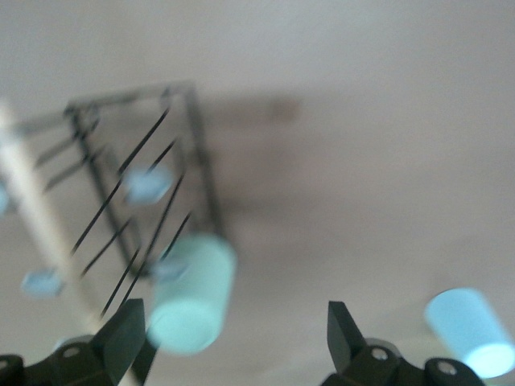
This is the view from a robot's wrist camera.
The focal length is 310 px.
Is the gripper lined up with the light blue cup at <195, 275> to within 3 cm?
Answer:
no
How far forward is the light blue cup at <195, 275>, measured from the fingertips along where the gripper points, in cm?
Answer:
10.3
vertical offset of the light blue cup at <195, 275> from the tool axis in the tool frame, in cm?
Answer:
2.2 down
